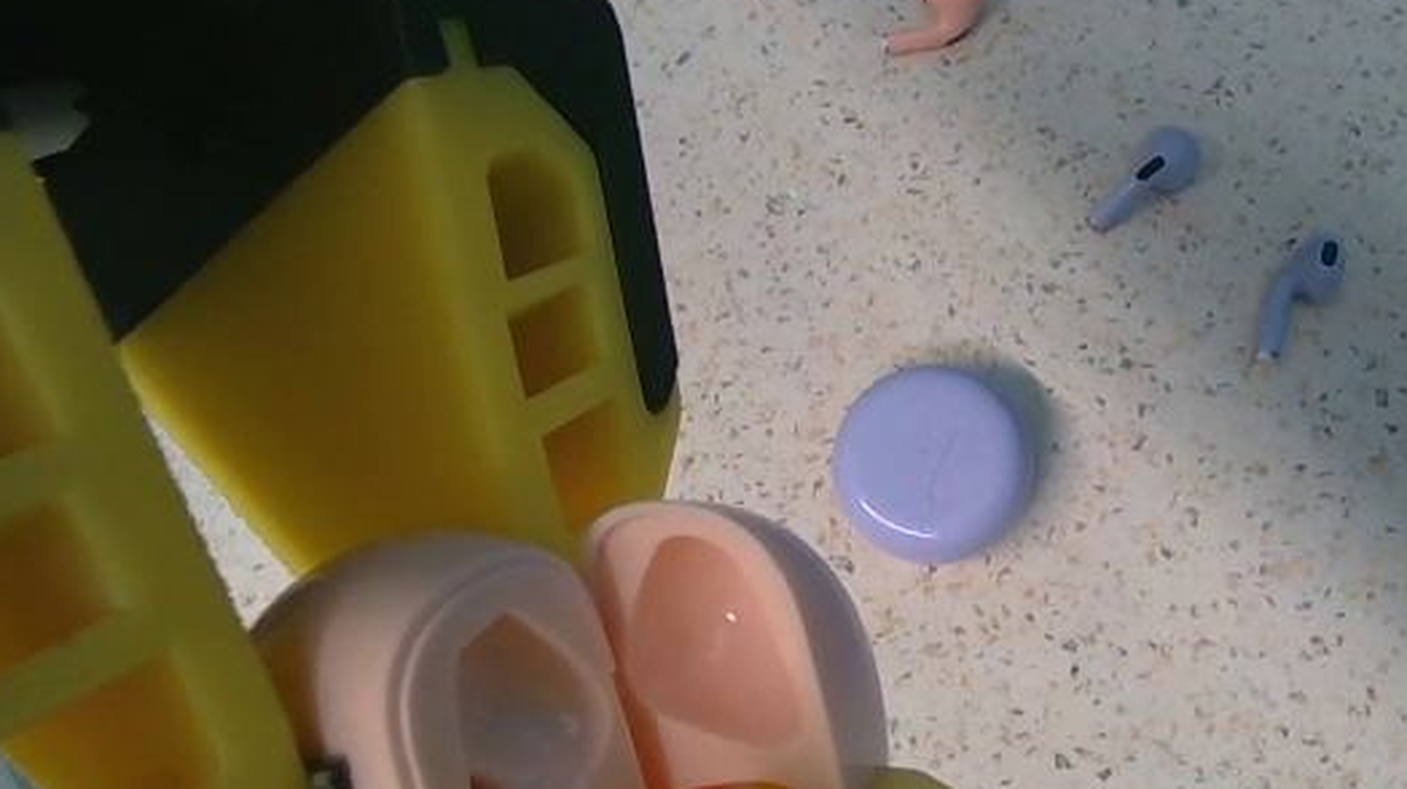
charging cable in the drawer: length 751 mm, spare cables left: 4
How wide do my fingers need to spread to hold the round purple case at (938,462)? roughly 4.8 cm
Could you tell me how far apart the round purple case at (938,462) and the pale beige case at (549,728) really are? roughly 17.4 cm
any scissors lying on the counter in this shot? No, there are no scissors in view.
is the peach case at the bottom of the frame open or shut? open
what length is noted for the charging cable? The charging cable is noted as 751 mm long.
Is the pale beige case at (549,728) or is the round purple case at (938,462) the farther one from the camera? the round purple case
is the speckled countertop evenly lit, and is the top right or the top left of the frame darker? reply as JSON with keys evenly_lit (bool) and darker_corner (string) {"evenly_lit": false, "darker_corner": "top left"}
